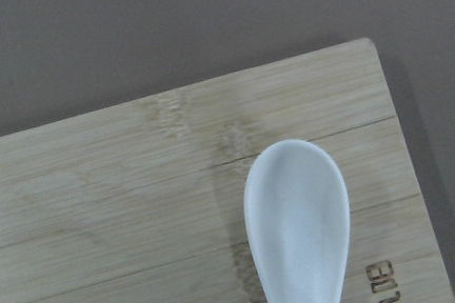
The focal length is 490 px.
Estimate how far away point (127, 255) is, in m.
0.18
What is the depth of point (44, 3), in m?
0.21
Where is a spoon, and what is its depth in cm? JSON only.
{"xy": [297, 211], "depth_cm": 17.1}
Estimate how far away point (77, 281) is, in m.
0.18
